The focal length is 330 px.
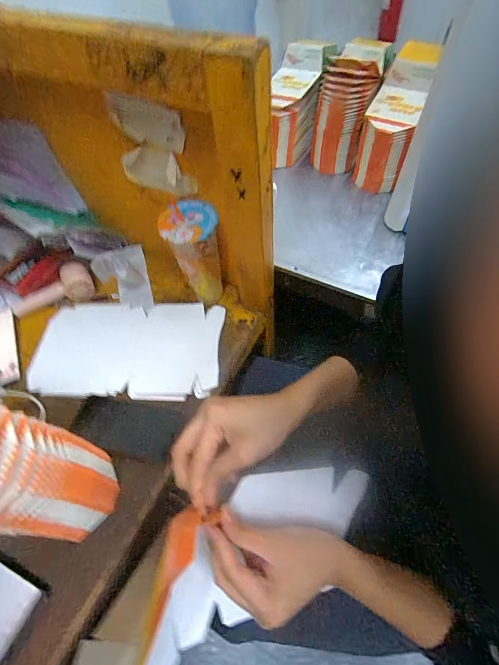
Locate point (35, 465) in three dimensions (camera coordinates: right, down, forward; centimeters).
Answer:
(-21.8, 13.6, 33.5)

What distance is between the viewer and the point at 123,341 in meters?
0.584

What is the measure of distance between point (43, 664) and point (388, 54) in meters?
1.212

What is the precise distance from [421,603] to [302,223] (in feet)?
2.199

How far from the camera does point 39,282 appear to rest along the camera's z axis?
0.631m

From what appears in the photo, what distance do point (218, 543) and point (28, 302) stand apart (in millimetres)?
579

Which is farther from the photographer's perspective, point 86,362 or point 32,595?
point 86,362

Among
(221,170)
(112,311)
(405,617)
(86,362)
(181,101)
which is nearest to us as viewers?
(405,617)

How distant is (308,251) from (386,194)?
0.852 ft

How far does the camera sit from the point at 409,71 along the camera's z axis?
688 millimetres

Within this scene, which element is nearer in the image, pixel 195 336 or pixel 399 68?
pixel 195 336

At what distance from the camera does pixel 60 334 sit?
2.004ft

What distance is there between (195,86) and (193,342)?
1.196 ft

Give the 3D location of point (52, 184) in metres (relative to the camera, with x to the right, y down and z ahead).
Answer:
(-0.401, -0.301, 0.671)

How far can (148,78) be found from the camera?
356 millimetres

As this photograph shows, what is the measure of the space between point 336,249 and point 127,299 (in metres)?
0.442

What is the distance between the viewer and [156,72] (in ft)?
1.126

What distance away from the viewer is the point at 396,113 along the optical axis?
67.1cm

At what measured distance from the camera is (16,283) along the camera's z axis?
620 millimetres

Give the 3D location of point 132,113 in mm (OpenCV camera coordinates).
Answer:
(-149, -280, 421)

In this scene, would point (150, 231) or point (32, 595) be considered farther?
point (150, 231)

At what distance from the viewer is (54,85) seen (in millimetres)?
428

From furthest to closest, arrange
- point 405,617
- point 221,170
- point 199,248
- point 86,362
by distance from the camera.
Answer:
point 86,362 → point 199,248 → point 221,170 → point 405,617
